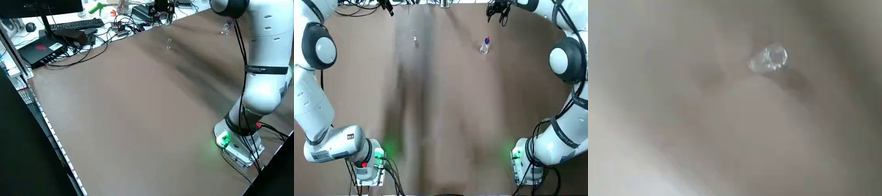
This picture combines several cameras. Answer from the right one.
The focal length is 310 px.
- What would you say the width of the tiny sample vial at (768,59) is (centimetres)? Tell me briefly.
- Approximately 3.4 cm.
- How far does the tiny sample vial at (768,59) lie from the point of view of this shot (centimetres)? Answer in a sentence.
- I'd say 40.3 cm.
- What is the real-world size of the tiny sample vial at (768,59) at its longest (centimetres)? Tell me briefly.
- Roughly 5.5 cm at its longest.
